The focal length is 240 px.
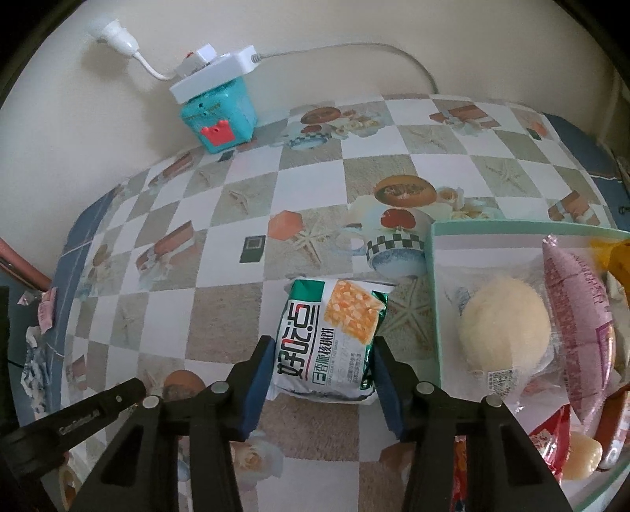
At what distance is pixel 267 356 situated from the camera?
10.3 centimetres

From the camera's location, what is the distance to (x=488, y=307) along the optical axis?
0.102 m

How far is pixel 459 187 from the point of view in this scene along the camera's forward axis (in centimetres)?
17.6

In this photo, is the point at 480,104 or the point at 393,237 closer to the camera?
the point at 393,237

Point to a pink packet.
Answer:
[579,315]

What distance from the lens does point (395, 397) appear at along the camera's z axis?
0.244 ft

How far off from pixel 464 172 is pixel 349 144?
0.400 ft

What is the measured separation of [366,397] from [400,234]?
116mm

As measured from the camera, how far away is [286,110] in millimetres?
295

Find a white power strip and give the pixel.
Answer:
[220, 71]

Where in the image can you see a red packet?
[551,437]

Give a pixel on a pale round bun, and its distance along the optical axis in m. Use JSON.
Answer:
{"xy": [504, 331], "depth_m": 0.088}

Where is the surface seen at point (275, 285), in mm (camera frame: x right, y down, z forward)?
(-32, 6, 173)

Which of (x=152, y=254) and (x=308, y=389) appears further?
(x=152, y=254)

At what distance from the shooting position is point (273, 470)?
4.62 inches

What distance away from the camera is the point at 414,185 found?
0.610 ft

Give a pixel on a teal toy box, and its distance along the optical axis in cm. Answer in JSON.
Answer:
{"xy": [218, 122], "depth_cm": 23.7}

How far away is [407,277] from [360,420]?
3.78 inches

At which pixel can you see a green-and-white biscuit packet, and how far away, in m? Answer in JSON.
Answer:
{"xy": [330, 327], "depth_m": 0.117}

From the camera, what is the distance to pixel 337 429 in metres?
0.124

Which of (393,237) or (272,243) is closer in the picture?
(393,237)

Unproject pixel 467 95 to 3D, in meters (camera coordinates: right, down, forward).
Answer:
(0.228, -0.282, 0.239)
